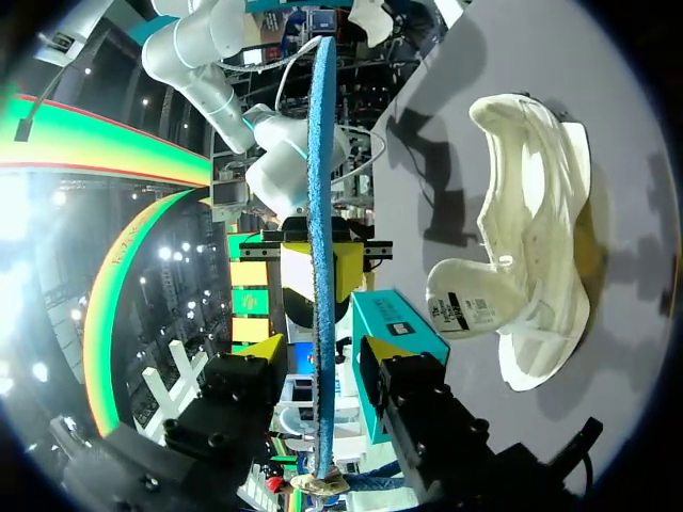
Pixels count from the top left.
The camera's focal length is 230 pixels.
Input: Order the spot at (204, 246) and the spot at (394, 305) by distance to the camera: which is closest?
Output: The spot at (394, 305).
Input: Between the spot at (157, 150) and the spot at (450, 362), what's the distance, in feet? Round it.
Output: 18 ft.
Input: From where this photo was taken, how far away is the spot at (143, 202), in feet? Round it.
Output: 13 ft.
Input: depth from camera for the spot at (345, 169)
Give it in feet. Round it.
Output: 7 ft.
